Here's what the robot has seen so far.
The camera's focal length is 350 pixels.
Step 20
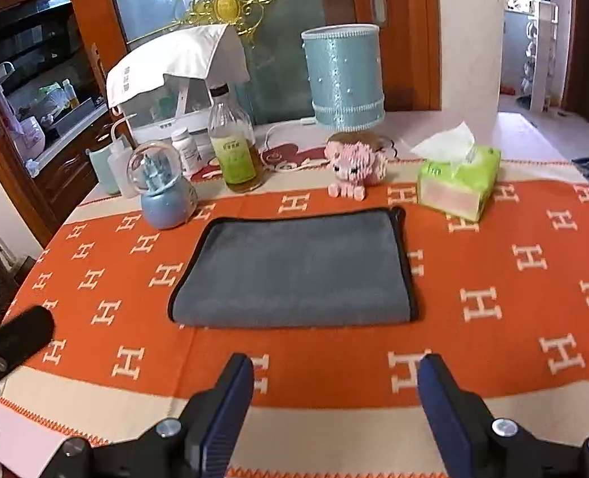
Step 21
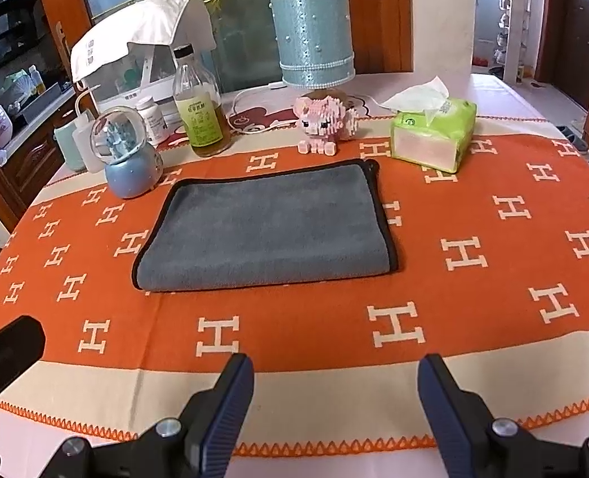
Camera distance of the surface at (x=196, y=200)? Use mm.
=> 474 mm.
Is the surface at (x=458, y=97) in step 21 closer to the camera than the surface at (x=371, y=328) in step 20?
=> No.
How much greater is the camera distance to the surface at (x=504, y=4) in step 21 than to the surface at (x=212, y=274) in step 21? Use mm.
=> 1686 mm.
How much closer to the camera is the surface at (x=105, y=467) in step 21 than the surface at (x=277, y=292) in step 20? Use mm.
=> 337 mm.
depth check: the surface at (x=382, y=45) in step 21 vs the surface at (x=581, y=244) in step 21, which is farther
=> The surface at (x=382, y=45) in step 21.
